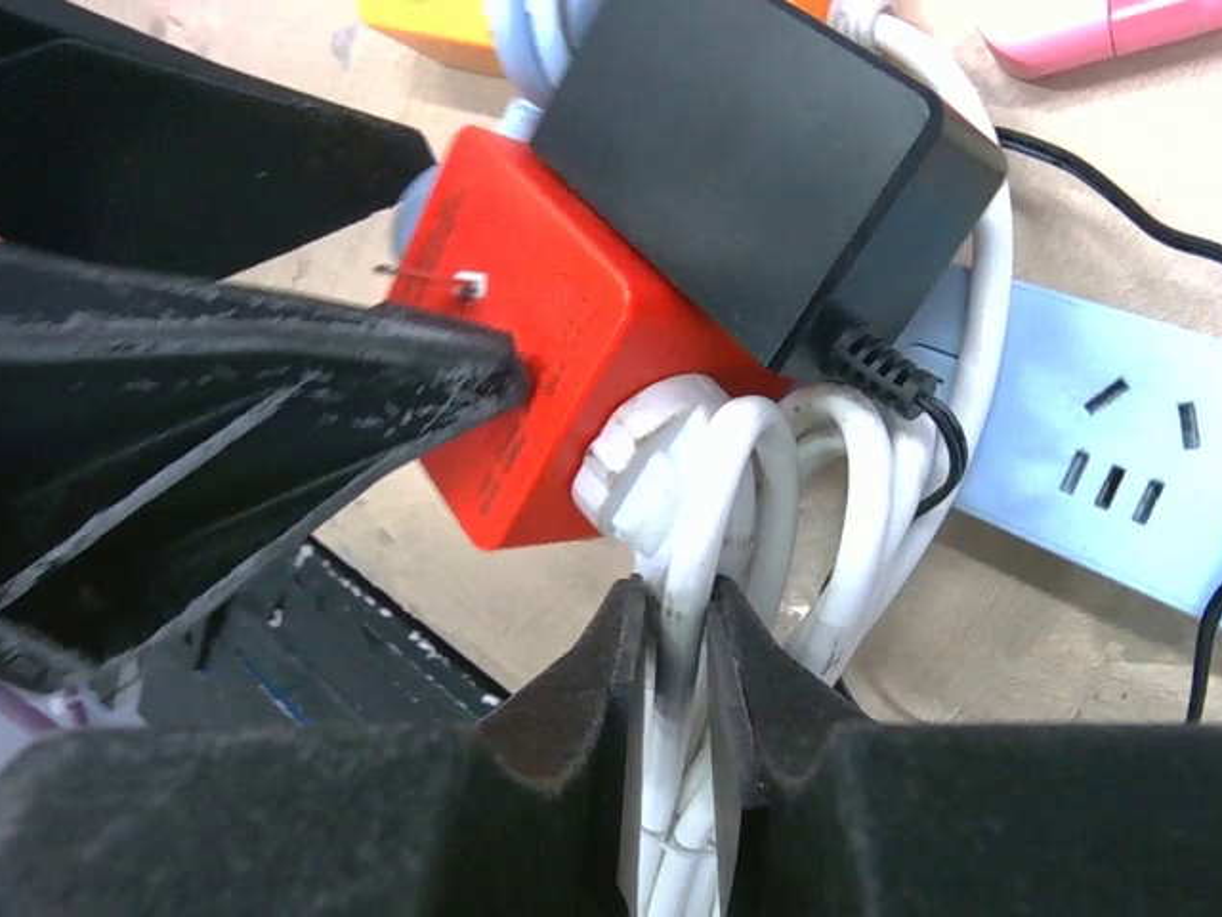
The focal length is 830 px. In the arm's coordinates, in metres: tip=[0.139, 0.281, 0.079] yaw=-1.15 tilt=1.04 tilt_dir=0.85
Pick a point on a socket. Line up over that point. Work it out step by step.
Socket: pixel (1137, 463)
Spot straight below the gripper: (823, 599)
Error right in the image: about 0.069 m
Error up in the image: about 0.027 m
Image right, in the arm's axes = (cos(yaw), sin(yaw)) = (cos(-1.15), sin(-1.15)) = (0.408, -0.913)
Image up, in the arm's axes = (-sin(yaw), cos(yaw)) = (0.913, 0.408)
Move = error right * image right + error up * image up = 0.069 * (0.408, -0.913) + 0.027 * (0.913, 0.408) = (0.053, -0.052) m
New position = tip + move = (0.139, 0.281) + (0.053, -0.052) = (0.192, 0.229) m
Distance to move = sqrt(0.053^2 + (-0.052)^2) = 0.074 m
Already lined up (within 0.02 m)? 0.074 >= 0.02, so no
